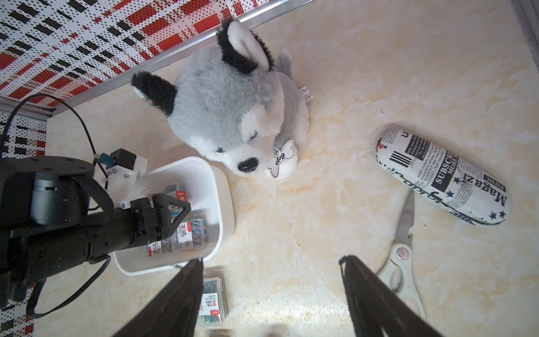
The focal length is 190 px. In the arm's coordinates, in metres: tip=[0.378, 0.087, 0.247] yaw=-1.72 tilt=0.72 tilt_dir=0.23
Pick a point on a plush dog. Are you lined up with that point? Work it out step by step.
Plush dog: at (233, 107)
Where the gripper would land if lowered vertically: (316, 226)
Gap right in the image ≈ -0.042 m
Gap up in the image ≈ 0.103 m
Image right, in the arm's axes = (cos(yaw), sin(yaw)) = (cos(-1.72), sin(-1.72)) = (-0.149, -0.989)
Image up, in the arm's axes = (-sin(yaw), cos(yaw)) = (0.989, -0.149)
Move = gap right · image right + gap up · image up = -0.042 · (-0.149, -0.989) + 0.103 · (0.989, -0.149) = (0.108, 0.026) m
New position = tip + move = (0.378, 0.087) + (0.108, 0.026) = (0.486, 0.113) m
Distance to move = √(0.108² + 0.026²) = 0.111 m
Lined up (within 0.02 m)? 0.111 ≥ 0.02, so no
